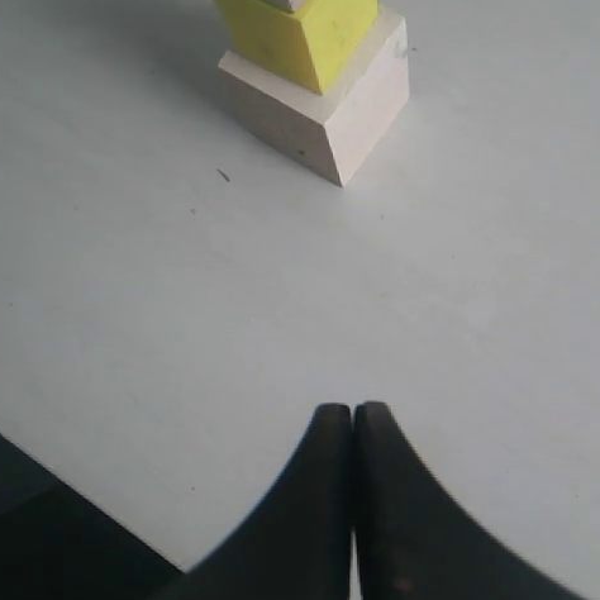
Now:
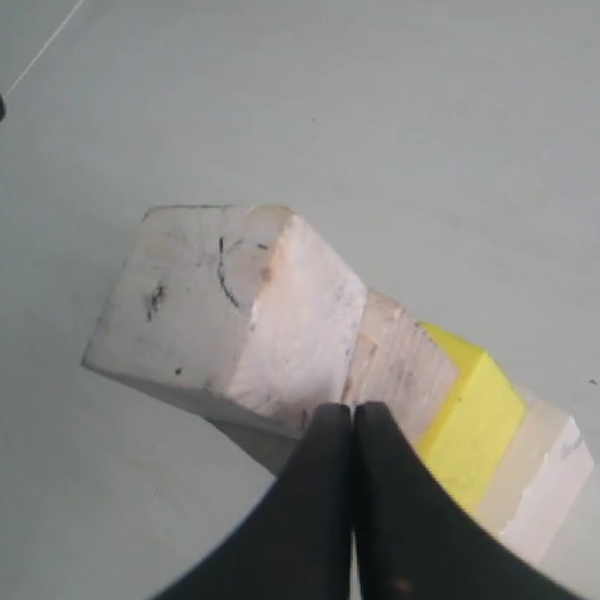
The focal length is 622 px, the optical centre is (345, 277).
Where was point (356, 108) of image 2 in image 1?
out of view
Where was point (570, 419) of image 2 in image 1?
[403, 21]
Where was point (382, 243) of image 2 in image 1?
out of view
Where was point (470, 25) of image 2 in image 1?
out of view
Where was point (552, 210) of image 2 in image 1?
out of view
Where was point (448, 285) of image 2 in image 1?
out of view
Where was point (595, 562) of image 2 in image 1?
[403, 153]
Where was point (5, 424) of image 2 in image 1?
out of view
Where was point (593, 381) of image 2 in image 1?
[414, 51]
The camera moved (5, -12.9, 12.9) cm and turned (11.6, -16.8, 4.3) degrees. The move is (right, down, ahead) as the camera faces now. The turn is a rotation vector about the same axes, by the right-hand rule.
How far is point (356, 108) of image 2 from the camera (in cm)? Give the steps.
Same point in image 1: out of view, so can't triangulate
Estimated depth ≈ 46.6 cm
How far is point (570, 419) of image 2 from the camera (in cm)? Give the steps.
Same point in image 1: (403, 21)
Lens distortion: small
Without the rotation = (403, 21) rotated by (-11.6, 16.8, -4.3) degrees = (573, 137)
Parallax in y = 137 - 419 = -282 px
Pixels from centre = 137 - 277 = -140 px
Depth = (focal length · move down - pixels from centre · move ahead) / parallax = (622 · (-12.9) - (-140) · 12.9) / (-282) = (-8023.8 - (-1806)) / (-282) = -6217.8 / (-282) = 22.0 cm
